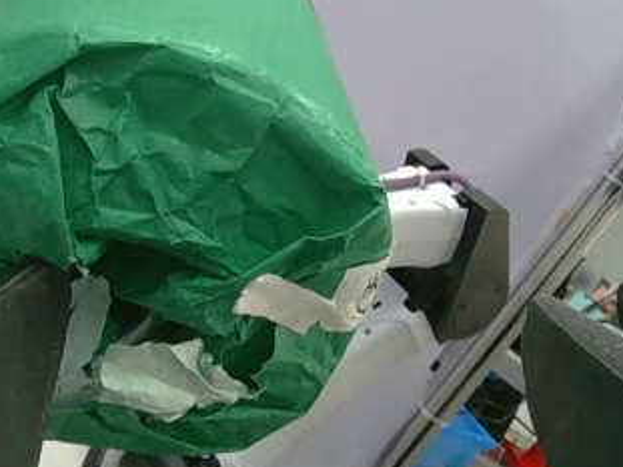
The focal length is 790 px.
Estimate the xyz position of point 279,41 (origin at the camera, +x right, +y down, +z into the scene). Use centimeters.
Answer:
(-0.7, -4.0, 16.2)

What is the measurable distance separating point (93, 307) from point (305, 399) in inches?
2.14

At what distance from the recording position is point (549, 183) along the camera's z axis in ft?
2.879

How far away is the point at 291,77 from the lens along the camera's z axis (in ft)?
0.485

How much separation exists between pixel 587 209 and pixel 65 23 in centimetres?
79.0

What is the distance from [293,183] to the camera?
0.481 ft

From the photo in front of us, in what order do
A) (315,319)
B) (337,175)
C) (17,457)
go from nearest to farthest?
(17,457) → (337,175) → (315,319)

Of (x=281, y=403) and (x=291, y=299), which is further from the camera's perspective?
(x=281, y=403)

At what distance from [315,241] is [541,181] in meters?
0.773

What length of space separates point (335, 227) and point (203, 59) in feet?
0.132

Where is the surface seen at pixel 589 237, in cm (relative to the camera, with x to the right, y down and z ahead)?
(30.3, 0.4, 85.0)

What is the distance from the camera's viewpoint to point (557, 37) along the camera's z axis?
0.830m

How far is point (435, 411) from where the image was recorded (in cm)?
89.3

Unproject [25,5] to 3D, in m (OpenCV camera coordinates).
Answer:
(-0.054, -0.043, 0.146)

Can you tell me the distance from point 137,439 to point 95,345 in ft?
0.105

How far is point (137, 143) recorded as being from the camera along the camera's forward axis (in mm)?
138

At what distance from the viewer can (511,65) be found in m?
0.837

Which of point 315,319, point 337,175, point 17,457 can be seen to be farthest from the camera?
point 315,319

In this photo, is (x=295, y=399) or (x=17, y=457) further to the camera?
(x=295, y=399)

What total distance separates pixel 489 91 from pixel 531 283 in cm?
21.7

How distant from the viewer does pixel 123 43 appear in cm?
13.2

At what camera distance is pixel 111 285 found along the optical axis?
0.507ft

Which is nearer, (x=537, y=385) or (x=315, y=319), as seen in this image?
(x=537, y=385)
